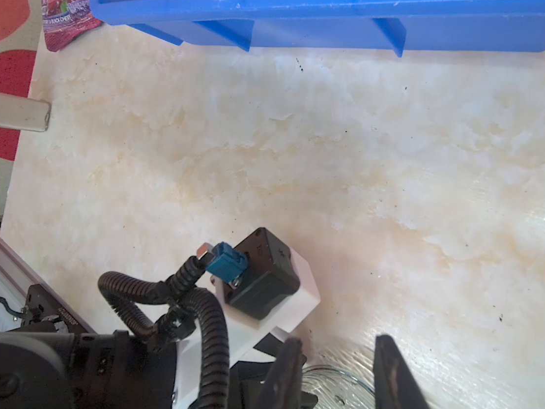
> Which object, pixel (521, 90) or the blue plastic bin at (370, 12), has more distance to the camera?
Given pixel (521, 90) and the blue plastic bin at (370, 12), the farther one from the lens is pixel (521, 90).
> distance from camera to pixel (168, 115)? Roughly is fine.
Looking through the camera, pixel (168, 115) is about 0.40 m away.
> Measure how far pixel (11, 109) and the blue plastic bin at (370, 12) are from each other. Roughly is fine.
The distance of pixel (11, 109) from the blue plastic bin at (370, 12) is about 0.55 m.
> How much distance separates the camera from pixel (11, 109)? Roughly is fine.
The picture puts pixel (11, 109) at a depth of 0.53 m.
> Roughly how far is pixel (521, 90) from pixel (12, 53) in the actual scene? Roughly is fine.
Going straight from pixel (521, 90) to pixel (12, 53) covers 0.76 m.
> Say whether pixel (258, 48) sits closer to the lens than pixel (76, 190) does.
Yes.
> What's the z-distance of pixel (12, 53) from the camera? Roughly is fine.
Judging by eye, pixel (12, 53) is 0.63 m from the camera.
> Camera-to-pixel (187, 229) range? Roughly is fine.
In camera coordinates, pixel (187, 229) has a depth of 0.38 m.
